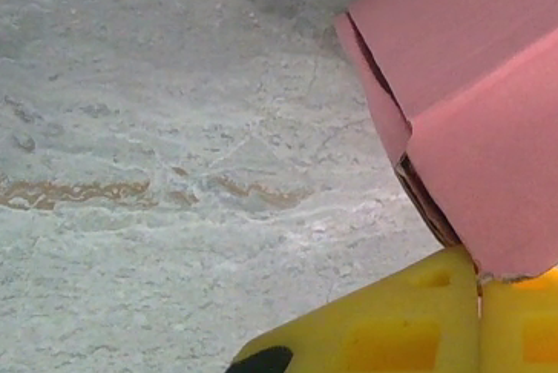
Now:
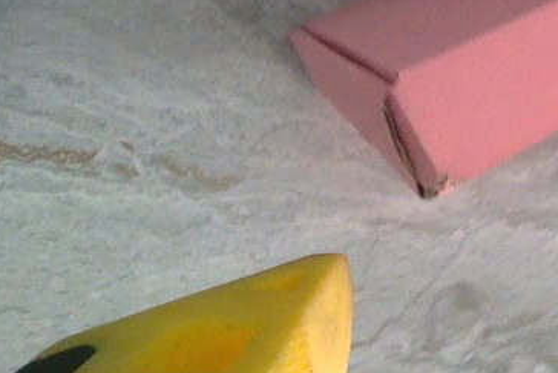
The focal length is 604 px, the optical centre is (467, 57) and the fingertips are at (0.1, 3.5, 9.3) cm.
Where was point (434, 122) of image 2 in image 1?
[468, 192]
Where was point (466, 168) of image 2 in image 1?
[526, 254]
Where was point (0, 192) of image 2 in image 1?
[62, 235]
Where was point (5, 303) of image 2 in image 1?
[93, 343]
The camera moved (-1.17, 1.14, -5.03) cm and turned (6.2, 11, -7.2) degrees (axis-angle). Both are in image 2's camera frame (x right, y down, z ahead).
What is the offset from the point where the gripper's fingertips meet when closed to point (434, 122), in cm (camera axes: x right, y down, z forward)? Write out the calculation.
In image 1: (468, 192)
Lens distortion: small
Without the rotation = (468, 192) rotated by (-6.2, -11, 7.2) degrees = (327, 258)
Shift in y = 258 − 122 = 136 px
Pixels from centre = 258 − 57 = 201 px
Depth = (focal length × move down − pixels from centre × move ahead) ÷ shift = (604 × 1.14 − 201 × (-5.03)) ÷ 136 = (688.56 − (-1011.03)) ÷ 136 = 1699.59 ÷ 136 = 12.5 cm
Right of the camera = (x − centre x) × depth ÷ focal length = (434 − 467) × 12.5 ÷ 604 = -0.7 cm
Down from the camera = (y − centre y) × depth ÷ focal length = (122 − 57) × 12.5 ÷ 604 = 1.3 cm
Offset = (right, down, depth) − fingertips = (-0.7, 1.3, 12.5) − (0.1, 3.5, 9.3) = (-0.8, -2.2, 3.2) cm
Between the fingers? no
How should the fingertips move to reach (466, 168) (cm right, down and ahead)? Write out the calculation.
In image 1: (526, 254)
Lens distortion: small
Without the rotation = (526, 254) rotated by (-6.2, -11, 7.2) degrees = (379, 329)
Shift in y = 329 − 168 = 161 px
Pixels from centre = 329 − 57 = 272 px
Depth = (focal length × move down − pixels from centre × move ahead) ÷ shift = (604 × 1.14 − 272 × (-5.03)) ÷ 161 = (688.56 − (-1368.16)) ÷ 161 = 2056.72 ÷ 161 = 12.8 cm
Right of the camera = (x − centre x) × depth ÷ focal length = (466 − 467) × 12.8 ÷ 604 = 0.0 cm
Down from the camera = (y − centre y) × depth ÷ focal length = (168 − 57) × 12.8 ÷ 604 = 2.4 cm
Offset = (right, down, depth) − fingertips = (0.0, 2.4, 12.8) − (0.1, 3.5, 9.3) = (-0.1, -1.1, 3.5) cm
Between the fingers? no
